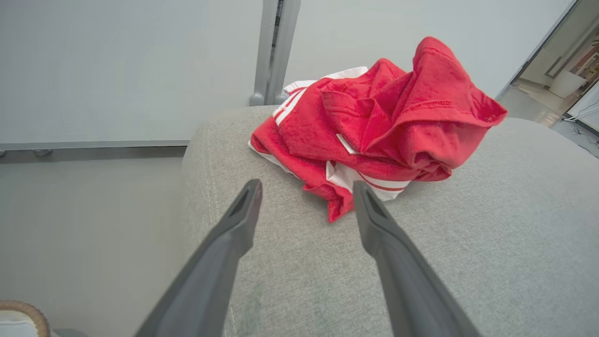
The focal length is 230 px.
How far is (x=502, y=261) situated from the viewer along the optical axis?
222 mm

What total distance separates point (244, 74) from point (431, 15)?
527 millimetres

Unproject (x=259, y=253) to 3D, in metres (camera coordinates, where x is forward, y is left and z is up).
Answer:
(0.193, 0.034, -0.073)

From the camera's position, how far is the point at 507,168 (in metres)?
0.364

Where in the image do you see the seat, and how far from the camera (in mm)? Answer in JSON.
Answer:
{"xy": [304, 275], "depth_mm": 181}

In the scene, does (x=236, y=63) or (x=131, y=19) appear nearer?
(x=131, y=19)

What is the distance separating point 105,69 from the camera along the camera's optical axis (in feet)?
1.537

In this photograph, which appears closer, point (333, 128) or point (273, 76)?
point (333, 128)

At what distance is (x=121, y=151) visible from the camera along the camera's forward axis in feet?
2.152

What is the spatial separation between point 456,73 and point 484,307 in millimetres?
196

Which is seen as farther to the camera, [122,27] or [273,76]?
[273,76]

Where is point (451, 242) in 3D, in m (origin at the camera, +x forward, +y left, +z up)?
(0.225, -0.151, -0.074)

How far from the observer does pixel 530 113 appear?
2.341 meters

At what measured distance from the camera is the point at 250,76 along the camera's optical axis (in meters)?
0.582

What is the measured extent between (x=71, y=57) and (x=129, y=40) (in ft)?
0.391

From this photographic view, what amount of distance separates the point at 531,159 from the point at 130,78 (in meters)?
0.841

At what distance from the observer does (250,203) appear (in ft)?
0.307

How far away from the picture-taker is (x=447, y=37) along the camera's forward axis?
2.196 ft
